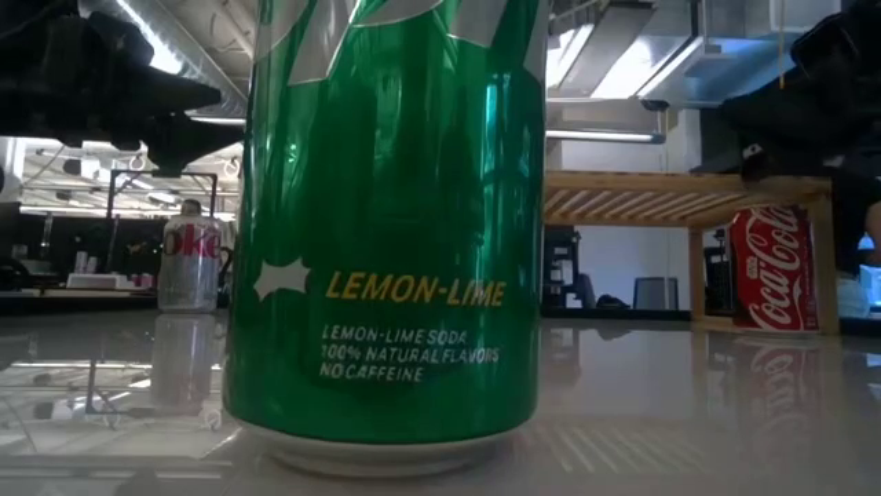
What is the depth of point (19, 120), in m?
0.370
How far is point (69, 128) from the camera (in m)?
0.378
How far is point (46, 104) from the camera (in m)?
0.366
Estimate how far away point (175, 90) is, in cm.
36.2
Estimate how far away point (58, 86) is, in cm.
30.7
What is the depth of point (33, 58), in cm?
39.2
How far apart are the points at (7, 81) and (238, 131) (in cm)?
17.3
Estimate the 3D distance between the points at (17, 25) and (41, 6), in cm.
2.9
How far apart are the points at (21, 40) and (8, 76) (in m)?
0.035
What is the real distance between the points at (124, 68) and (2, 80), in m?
0.110
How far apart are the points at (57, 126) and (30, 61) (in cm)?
7.0
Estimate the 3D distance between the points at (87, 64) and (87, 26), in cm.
2.6
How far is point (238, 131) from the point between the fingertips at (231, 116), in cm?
3.5
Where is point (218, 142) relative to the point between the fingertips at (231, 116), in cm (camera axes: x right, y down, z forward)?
-2.7, 1.7, 3.0
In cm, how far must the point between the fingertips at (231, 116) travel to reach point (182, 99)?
5.2
